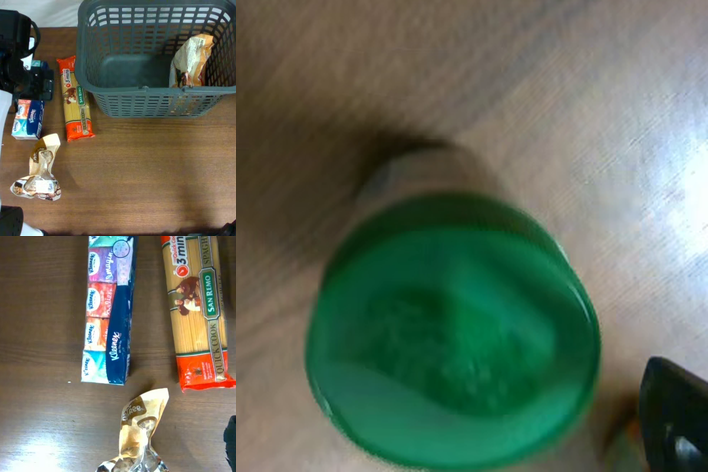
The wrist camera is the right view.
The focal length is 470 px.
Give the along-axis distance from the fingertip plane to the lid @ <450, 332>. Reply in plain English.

The remaining forward travel before the fingers are even with the lid @ <450, 332> is 0.006 m.

